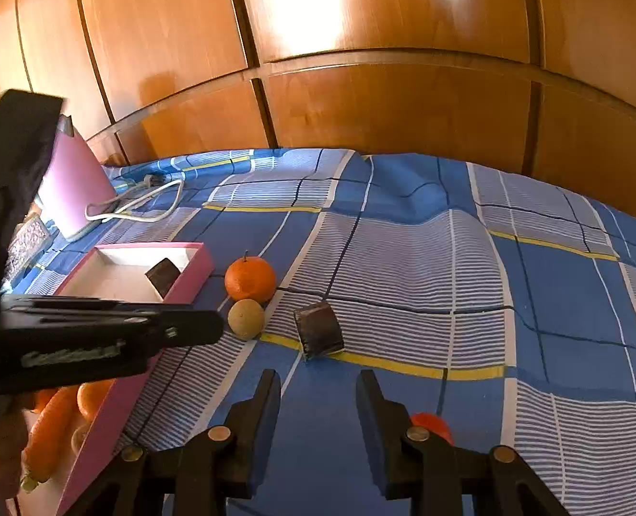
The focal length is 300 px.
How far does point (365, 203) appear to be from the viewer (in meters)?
0.299

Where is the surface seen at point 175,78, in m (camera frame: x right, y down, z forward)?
(-0.241, -0.320, 0.399)

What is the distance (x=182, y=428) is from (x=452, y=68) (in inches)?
17.80

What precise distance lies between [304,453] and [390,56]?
0.419 meters

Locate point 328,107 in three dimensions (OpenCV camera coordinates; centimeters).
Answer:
(1.5, -21.6, 38.1)

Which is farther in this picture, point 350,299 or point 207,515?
point 350,299

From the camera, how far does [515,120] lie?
0.969 ft

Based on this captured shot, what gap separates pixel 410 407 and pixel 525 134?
37.8cm

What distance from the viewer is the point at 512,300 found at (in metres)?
0.164

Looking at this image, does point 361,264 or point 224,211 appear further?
point 224,211

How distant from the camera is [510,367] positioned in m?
0.131

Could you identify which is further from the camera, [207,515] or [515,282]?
[515,282]

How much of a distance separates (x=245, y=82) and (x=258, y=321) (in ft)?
1.240

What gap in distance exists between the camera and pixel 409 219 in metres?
0.279

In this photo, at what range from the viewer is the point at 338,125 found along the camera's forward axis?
394 mm

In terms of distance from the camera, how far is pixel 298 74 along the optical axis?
1.178 feet

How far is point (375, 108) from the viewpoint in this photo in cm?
36.2

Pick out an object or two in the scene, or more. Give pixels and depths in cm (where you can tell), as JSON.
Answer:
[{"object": "orange", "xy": [249, 279], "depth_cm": 20.6}, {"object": "pink-rimmed box", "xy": [201, 271], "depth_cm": 24.5}, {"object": "small red fruit", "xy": [431, 425]}, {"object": "white cable", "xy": [141, 203]}, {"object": "small tan round fruit", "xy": [245, 318], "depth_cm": 18.9}]
